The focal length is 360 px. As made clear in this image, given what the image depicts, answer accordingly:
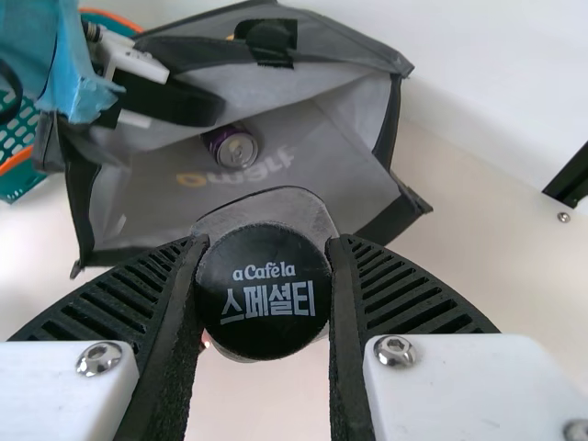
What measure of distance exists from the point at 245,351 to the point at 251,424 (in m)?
0.32

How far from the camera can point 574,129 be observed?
375mm

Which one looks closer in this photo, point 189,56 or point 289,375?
point 189,56

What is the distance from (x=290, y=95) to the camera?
0.929ft

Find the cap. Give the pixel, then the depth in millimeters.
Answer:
(265, 292), 96 millimeters

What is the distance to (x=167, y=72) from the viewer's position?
0.711 feet

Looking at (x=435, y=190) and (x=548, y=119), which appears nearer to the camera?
(x=548, y=119)

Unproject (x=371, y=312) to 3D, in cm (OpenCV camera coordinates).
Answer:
(1.7, 2.1, 8.1)

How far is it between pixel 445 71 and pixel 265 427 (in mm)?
450

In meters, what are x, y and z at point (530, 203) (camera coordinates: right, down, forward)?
(0.300, -0.021, 0.454)

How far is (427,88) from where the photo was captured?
1.532 feet

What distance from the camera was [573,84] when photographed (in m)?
0.34

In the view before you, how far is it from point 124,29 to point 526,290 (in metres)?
0.76

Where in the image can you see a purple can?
[231,146]

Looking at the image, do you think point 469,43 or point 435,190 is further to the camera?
point 435,190

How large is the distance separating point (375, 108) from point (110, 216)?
221 millimetres

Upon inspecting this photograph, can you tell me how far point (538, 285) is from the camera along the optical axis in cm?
40.6

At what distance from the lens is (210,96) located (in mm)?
263

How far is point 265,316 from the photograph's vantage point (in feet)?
0.31
